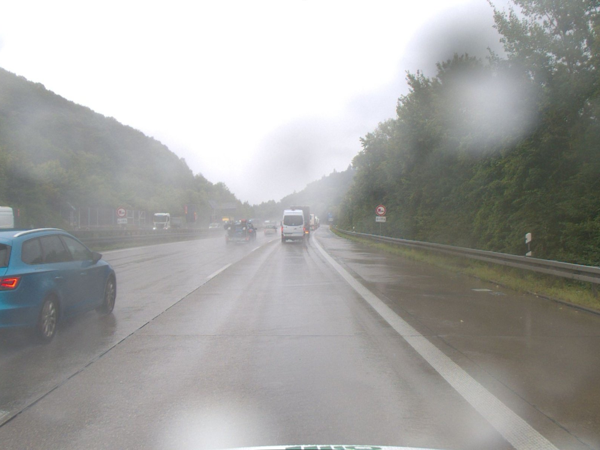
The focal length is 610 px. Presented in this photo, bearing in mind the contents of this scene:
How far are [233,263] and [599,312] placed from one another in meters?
14.7

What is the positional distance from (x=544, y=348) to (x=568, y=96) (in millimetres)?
14038

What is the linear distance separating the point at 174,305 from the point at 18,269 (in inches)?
176

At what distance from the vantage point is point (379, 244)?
132 feet

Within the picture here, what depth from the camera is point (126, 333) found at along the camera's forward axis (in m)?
8.31

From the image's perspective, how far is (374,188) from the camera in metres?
44.4

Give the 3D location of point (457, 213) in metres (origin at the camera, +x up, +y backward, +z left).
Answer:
(0.61, -35.00, -9.12)

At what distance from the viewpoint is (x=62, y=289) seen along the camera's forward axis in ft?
26.0

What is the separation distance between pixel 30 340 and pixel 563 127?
65.1 feet

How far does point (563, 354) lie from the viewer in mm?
7066

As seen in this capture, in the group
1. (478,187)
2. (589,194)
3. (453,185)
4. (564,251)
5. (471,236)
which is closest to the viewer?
(589,194)

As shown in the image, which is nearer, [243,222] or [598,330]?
[598,330]

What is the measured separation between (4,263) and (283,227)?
42395 millimetres

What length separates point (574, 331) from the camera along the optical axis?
874 centimetres

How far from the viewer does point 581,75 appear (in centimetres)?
1956

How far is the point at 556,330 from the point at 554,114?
50.2 feet

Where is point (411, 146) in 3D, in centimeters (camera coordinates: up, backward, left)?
(489, -3966, -734)

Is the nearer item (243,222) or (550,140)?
(550,140)

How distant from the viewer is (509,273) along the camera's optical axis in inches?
681

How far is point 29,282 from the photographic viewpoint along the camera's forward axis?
7023 millimetres

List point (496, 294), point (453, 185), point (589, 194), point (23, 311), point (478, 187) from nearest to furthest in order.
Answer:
point (23, 311) → point (496, 294) → point (589, 194) → point (478, 187) → point (453, 185)

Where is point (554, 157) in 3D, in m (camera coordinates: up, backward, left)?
(2.66, -24.91, -10.49)
